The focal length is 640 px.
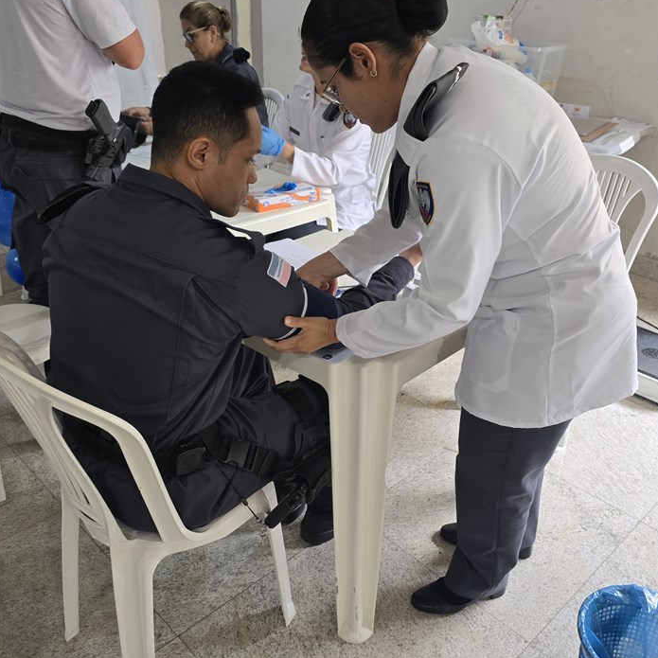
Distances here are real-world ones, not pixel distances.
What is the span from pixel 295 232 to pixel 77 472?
1401 mm

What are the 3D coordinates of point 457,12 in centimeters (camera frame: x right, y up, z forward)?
(68, 166, 338)

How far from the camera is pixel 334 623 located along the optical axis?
1.47 metres

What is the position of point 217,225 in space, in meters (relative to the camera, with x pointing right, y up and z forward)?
(-0.18, 0.17, 1.05)

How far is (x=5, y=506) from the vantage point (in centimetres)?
180

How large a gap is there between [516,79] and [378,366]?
1.67 ft

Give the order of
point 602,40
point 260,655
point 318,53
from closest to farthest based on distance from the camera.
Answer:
point 318,53 → point 260,655 → point 602,40

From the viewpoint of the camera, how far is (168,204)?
1026mm

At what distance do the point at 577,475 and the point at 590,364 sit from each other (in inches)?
36.8

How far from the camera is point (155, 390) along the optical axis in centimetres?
106

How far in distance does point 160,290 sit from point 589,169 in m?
0.73

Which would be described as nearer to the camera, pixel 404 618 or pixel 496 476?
pixel 496 476

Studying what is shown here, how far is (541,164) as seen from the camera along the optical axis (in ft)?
3.09

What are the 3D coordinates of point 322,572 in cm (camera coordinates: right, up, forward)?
(-2, -61, 160)

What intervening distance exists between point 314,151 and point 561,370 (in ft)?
5.39

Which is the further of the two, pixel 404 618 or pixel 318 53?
pixel 404 618

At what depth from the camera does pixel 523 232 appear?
3.32ft

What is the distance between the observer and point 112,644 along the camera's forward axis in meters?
1.42

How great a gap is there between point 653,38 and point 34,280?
8.80 ft

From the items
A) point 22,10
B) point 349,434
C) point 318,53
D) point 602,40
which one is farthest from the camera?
point 602,40

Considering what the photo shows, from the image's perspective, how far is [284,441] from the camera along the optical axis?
4.18ft

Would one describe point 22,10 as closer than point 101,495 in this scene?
No

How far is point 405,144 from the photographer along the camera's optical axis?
1.02m
